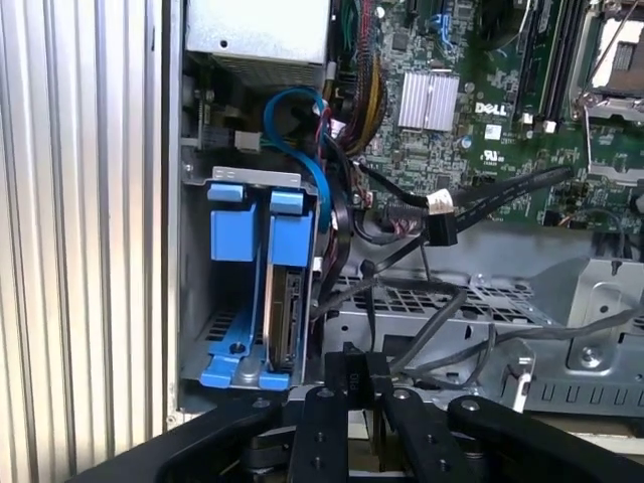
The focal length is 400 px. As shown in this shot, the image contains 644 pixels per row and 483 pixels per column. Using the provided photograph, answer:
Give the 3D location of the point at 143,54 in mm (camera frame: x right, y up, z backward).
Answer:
(-149, 158, -327)

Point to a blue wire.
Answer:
[324,189]

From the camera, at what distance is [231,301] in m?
0.33

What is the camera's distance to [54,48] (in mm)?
322

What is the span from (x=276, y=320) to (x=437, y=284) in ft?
0.59

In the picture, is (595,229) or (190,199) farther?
(595,229)

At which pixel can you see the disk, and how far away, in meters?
[289,320], 0.222 meters

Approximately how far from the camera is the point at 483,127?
1.069 feet

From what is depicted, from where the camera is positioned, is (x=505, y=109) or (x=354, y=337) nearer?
(x=354, y=337)

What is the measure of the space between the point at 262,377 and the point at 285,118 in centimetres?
16.7

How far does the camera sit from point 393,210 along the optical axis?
33.6cm

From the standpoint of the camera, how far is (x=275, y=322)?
0.725 ft

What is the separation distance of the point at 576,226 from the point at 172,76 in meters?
0.34

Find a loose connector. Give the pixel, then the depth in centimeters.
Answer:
[442, 228], 16.6 centimeters

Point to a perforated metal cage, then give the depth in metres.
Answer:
(483,312), 0.299 metres

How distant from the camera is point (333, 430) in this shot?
0.306 feet

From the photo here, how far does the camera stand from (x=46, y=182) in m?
0.34

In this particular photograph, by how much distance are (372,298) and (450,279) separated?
0.10 meters

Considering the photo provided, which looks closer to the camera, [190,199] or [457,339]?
[190,199]

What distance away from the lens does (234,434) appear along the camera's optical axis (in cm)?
10.0

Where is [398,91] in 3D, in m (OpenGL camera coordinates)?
(0.061, 0.123, -0.316)
